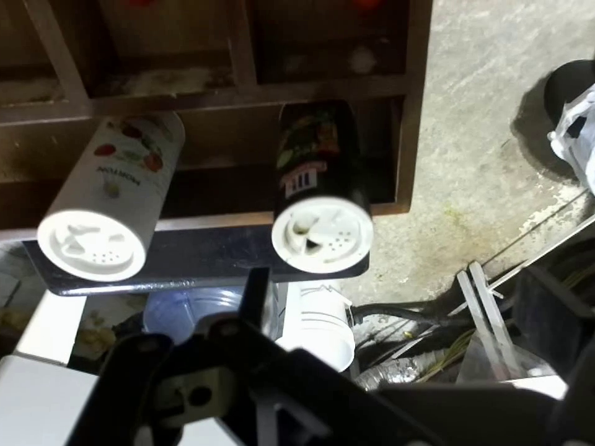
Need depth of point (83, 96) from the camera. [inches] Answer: 7.6 in
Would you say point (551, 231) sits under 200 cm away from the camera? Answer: yes
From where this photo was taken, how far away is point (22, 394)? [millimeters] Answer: 652 mm
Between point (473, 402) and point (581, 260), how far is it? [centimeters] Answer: 136.9 cm
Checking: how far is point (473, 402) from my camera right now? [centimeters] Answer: 9.0 cm
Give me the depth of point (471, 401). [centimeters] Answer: 9.1 cm
